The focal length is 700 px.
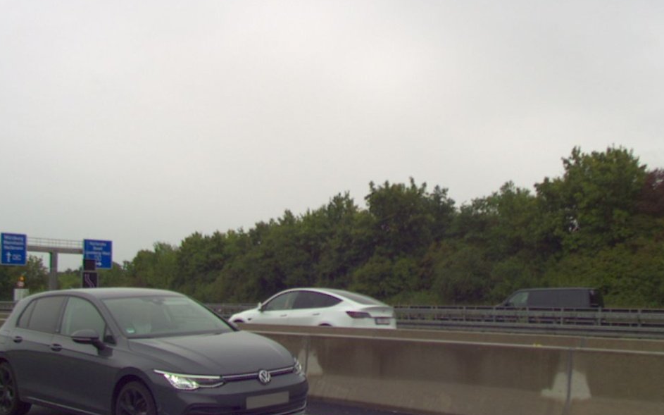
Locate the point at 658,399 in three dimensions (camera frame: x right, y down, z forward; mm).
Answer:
(2914, 1663, 6180)

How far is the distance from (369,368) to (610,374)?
284cm

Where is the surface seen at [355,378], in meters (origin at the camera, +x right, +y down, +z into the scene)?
(0.29, 2.02, 8.43)

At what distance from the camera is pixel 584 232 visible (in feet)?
166

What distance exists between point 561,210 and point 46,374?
176ft

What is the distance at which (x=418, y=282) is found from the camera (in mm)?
61443

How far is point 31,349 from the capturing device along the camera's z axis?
24.8 ft

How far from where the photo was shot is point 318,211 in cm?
7765

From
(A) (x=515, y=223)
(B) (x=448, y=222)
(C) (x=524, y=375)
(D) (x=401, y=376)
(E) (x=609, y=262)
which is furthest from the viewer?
(B) (x=448, y=222)

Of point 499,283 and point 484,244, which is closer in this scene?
point 499,283

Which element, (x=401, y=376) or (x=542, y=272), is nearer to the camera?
(x=401, y=376)

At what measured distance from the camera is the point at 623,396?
640 centimetres

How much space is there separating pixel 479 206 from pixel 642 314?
136ft

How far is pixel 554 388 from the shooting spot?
270 inches

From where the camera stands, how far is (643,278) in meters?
45.3

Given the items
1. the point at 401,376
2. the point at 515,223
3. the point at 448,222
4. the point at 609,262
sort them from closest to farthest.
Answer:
the point at 401,376, the point at 609,262, the point at 515,223, the point at 448,222

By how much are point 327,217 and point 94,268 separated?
998 inches

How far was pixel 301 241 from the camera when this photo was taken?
76288 millimetres

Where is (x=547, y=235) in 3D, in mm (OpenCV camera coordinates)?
(16243, 2112, 53244)

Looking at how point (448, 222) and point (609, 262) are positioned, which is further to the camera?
point (448, 222)

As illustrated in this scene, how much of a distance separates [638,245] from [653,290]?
13.8 feet

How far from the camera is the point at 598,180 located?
166 ft

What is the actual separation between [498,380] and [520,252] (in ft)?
168
